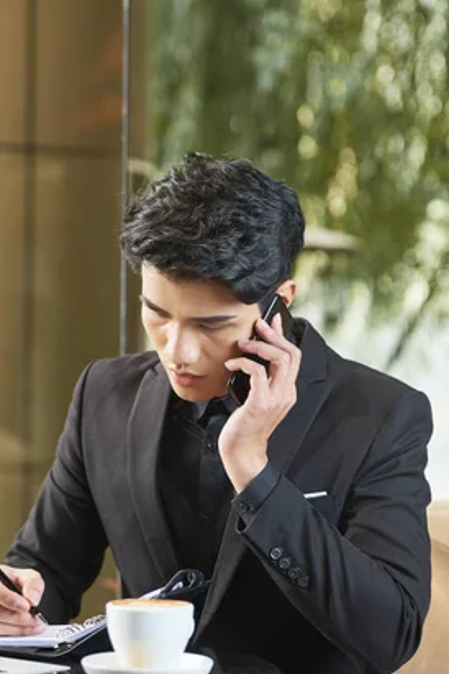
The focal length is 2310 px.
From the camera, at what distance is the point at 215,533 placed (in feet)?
10.9

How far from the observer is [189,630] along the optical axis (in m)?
2.61

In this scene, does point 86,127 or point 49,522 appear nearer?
point 49,522

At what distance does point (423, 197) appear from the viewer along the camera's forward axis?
23.3 ft

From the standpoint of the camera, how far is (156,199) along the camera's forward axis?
3.16 m

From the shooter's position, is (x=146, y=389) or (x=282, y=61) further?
(x=282, y=61)

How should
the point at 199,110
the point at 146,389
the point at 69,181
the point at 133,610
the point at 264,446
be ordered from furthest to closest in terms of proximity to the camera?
the point at 199,110 → the point at 69,181 → the point at 146,389 → the point at 264,446 → the point at 133,610

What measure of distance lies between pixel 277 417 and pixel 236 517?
150 millimetres

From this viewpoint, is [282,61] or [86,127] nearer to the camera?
[86,127]

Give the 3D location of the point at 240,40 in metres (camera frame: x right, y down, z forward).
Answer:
(0.05, -0.92, 7.17)

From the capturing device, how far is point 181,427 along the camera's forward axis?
3.49 m

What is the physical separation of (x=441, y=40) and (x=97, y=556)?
3649mm

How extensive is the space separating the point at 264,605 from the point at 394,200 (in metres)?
4.07

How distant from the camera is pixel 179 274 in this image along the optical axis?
3090mm

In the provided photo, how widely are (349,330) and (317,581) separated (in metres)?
4.13

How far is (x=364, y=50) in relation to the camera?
7.13m

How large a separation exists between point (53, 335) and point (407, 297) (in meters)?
2.18

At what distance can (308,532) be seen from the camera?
2951 mm

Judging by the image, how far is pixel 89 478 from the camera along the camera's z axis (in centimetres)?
354

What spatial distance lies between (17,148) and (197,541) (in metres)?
1.88

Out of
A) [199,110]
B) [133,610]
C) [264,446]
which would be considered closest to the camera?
[133,610]

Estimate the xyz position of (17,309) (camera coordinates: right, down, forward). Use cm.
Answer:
(-45, -6, 507)

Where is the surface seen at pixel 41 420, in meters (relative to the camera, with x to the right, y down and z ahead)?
(-0.41, 0.19, 5.14)
